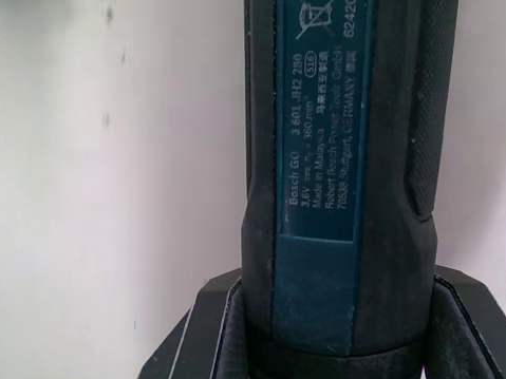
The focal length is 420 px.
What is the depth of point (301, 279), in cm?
7.0
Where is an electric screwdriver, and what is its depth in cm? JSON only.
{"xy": [348, 76], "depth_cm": 6.0}
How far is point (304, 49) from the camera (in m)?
0.060
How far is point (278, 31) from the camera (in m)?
0.061
